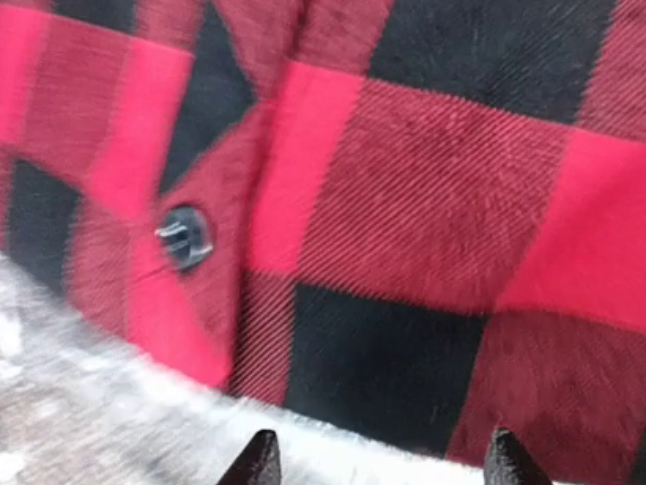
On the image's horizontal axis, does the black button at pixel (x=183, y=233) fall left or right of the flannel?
Left.
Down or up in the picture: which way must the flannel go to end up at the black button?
Down.
